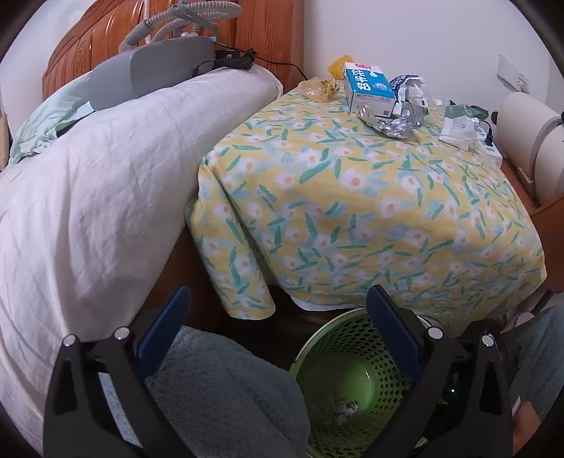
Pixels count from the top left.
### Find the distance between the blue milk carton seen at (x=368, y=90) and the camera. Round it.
23 cm.

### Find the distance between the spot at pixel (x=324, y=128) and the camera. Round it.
22 cm.

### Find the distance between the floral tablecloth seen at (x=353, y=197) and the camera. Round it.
16 cm.

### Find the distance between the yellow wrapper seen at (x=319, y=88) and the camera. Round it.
28 cm.

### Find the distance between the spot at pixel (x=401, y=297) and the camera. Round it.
23 cm.

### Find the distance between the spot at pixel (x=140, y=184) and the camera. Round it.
14 cm.

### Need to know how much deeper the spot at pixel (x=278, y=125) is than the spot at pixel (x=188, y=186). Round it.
3 cm.

